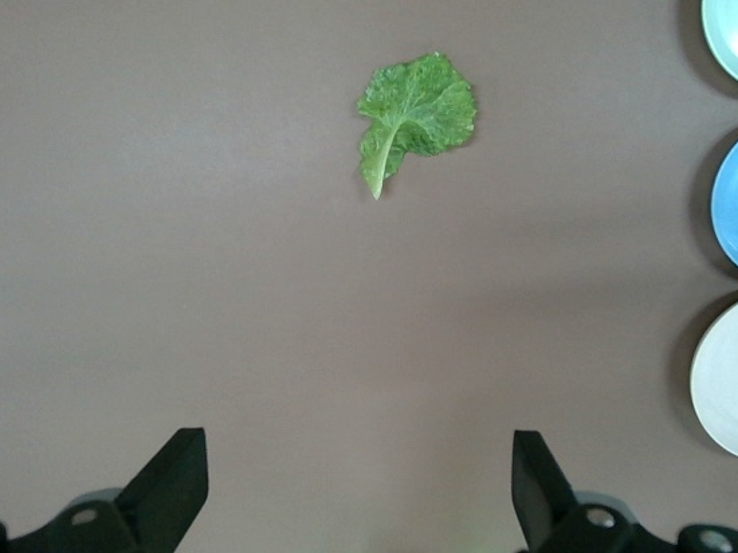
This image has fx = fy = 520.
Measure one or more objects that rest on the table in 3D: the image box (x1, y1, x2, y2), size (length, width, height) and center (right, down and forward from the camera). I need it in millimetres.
green lettuce leaf: [357, 52, 476, 199], [150, 115, 15], [42, -181, 584] mm

